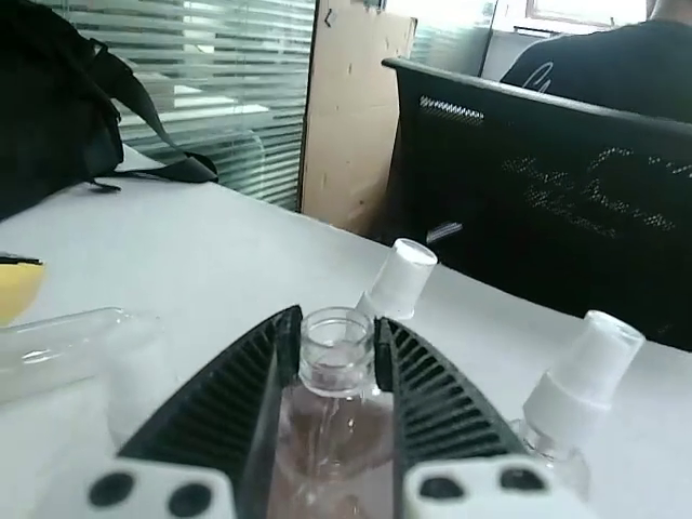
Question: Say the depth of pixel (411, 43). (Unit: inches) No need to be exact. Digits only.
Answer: 54

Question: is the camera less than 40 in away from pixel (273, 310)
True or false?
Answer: True

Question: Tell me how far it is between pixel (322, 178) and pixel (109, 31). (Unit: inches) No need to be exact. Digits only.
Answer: 24

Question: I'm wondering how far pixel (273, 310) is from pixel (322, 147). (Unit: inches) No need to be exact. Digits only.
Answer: 34

